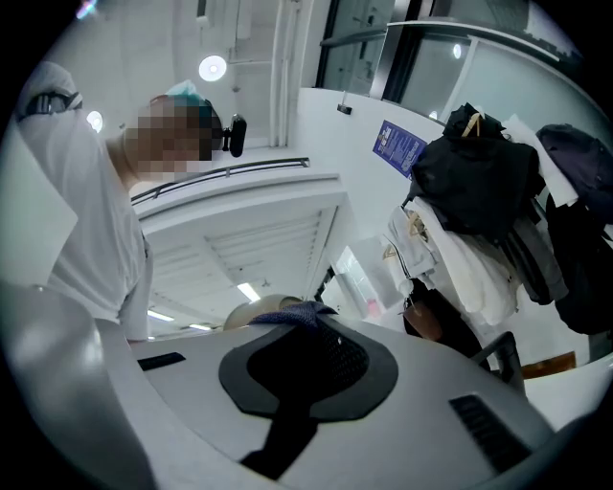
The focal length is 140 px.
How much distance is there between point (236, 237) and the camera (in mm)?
2029

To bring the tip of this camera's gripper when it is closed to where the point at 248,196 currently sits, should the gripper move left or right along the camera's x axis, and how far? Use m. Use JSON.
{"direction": "left", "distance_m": 0.697}

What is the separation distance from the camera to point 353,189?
1.570m

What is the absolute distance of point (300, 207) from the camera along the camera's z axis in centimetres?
169.8

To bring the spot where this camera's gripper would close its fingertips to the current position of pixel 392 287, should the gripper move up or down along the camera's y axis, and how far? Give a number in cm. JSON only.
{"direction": "down", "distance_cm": 32.1}

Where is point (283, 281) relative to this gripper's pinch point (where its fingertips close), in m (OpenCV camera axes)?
(-0.832, 1.033, 3.890)

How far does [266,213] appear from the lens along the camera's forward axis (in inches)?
62.46

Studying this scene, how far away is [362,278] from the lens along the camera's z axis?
4.001 ft

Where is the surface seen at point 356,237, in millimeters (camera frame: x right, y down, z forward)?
(539, -75, 1759)

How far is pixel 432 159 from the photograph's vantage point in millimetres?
485

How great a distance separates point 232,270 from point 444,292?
122.83 inches

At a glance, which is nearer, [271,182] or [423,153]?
[423,153]

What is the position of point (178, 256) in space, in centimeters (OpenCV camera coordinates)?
(-212.1, 20.7, 178.7)

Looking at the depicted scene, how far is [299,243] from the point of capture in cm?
282.2

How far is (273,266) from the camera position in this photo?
316.8cm

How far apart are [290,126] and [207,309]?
538.2cm

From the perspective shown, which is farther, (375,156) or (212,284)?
(212,284)

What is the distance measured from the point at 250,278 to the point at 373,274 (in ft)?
8.938

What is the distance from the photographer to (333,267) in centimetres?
256.9

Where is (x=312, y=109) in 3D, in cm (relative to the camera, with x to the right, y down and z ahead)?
(-1.3, -215.2, 182.3)

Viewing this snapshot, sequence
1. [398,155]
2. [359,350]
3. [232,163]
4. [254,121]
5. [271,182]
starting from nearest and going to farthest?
[359,350], [398,155], [271,182], [232,163], [254,121]

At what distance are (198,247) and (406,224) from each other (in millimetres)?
2194

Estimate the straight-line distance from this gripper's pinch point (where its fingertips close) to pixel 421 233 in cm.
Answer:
85.8

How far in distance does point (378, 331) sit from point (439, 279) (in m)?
1.041

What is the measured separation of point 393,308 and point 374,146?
53.48 inches

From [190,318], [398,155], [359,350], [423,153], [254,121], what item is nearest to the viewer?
[359,350]

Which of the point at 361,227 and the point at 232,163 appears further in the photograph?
the point at 232,163
